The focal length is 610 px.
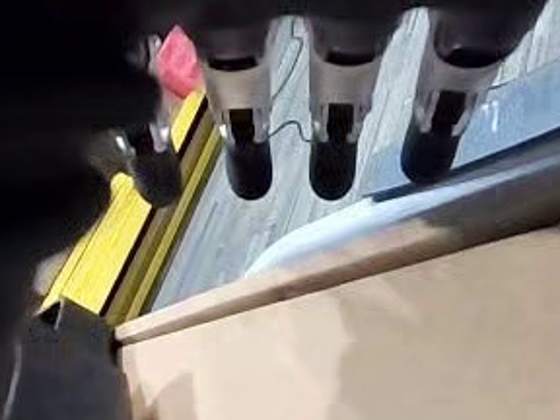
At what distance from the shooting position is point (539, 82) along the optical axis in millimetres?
251

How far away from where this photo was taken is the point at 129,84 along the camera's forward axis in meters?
0.081

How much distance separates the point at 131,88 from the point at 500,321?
10.4 centimetres

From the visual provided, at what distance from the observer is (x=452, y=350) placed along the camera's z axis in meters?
0.150

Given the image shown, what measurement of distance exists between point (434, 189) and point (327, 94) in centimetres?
10.7

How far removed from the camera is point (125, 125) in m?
0.095

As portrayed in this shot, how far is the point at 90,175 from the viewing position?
10.8cm

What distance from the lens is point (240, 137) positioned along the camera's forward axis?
0.213 metres

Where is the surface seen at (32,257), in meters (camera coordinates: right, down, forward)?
(-0.042, 0.008, 0.100)

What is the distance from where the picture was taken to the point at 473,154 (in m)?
0.261

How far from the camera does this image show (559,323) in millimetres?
133

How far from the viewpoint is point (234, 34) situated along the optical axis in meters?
0.132

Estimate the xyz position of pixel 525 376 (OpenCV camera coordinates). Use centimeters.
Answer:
(5.3, 3.6, 13.1)

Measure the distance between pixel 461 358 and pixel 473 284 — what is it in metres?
0.021

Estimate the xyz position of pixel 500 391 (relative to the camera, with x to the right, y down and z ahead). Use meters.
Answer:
(0.049, 0.041, 0.134)
